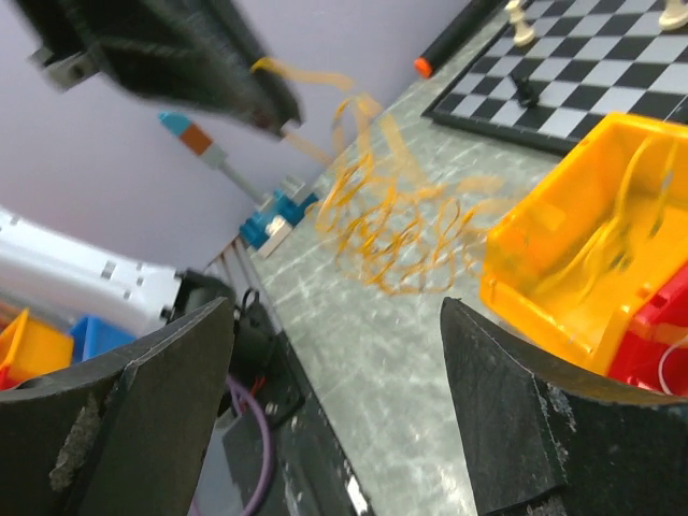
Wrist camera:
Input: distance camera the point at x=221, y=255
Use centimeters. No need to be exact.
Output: Its depth is about 77 cm.
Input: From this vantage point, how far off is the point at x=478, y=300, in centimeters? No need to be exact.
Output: The depth is 40 cm.
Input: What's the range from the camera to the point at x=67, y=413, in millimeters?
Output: 63 mm or so.
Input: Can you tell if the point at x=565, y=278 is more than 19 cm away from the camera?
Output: yep
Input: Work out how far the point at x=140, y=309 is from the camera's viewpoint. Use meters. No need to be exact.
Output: 0.40 m, roughly.
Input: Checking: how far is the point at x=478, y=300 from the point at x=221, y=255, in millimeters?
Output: roughly 516 mm
